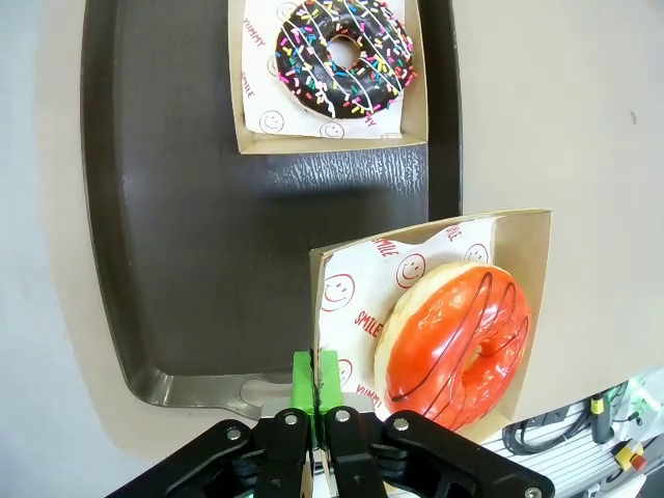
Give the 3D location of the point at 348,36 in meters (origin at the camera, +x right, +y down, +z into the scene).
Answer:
(0.016, -0.151, 0.228)

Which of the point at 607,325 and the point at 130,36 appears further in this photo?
the point at 607,325

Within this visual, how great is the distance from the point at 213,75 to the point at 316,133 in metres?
0.095

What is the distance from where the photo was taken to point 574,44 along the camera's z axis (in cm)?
28.4

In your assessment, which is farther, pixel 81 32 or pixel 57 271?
pixel 57 271

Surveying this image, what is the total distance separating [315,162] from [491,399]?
207 mm

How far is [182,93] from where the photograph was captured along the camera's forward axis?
0.260 metres

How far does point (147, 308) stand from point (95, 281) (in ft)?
0.180

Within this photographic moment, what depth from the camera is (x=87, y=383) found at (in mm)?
314

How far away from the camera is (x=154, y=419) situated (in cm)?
32.8

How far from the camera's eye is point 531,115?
0.298 meters

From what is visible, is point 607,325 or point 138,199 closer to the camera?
point 138,199

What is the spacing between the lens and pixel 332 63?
8.84 inches

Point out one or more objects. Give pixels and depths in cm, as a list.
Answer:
- tray (157, 206): 28.0 cm
- chocolate sprinkled donut (343, 54): 23.7 cm
- box (535, 272): 18.4 cm

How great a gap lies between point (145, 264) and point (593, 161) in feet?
1.466

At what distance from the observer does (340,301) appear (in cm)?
15.2

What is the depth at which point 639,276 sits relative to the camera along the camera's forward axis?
364 millimetres

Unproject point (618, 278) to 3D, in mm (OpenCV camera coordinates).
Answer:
(357, 27, 359)
